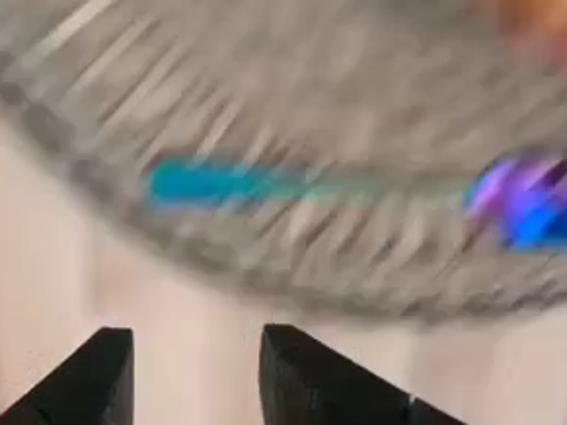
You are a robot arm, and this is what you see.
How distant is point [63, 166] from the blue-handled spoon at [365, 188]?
4.3 inches
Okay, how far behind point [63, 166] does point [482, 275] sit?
2.0 inches
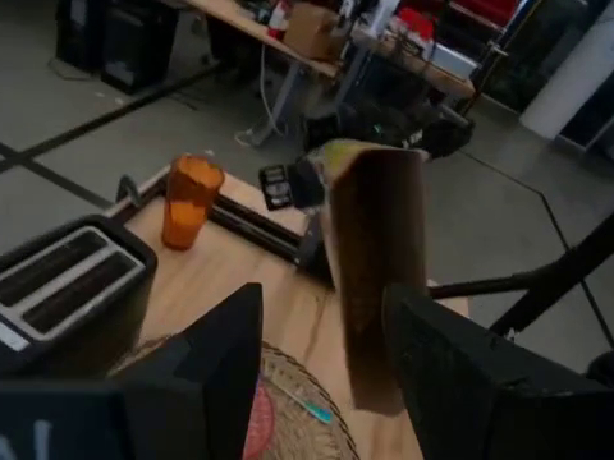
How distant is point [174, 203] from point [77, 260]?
9.9 inches
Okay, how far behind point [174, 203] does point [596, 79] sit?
185.3 inches
